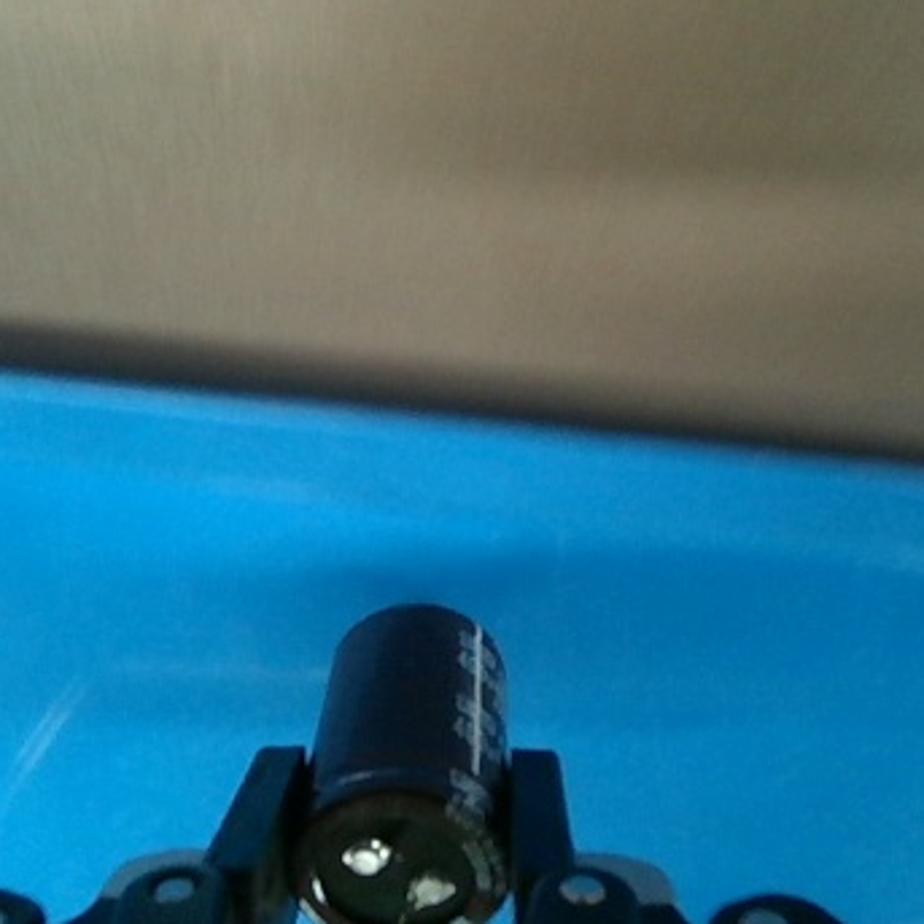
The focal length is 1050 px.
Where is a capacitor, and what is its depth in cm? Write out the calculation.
Position in the image: (397, 860)
Opposite edges: (313, 777), (505, 777)
Span in pixels = 505 - 313 = 192 px
True span ≈ 2.6 cm
Distance from the camera = focal length × true span / span in pixels = 1050 × 2.6 / 192 = 14.2 cm
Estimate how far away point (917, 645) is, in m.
0.189
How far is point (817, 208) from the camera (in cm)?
16.3
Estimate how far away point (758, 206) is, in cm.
16.4
